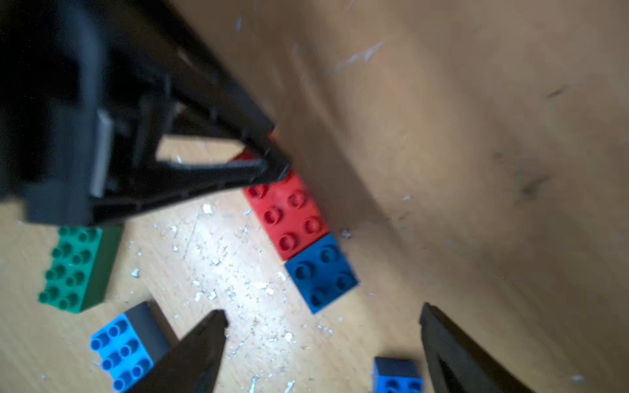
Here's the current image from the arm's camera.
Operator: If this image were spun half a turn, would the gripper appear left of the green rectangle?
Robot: yes
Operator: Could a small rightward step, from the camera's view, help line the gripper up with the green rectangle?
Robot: no
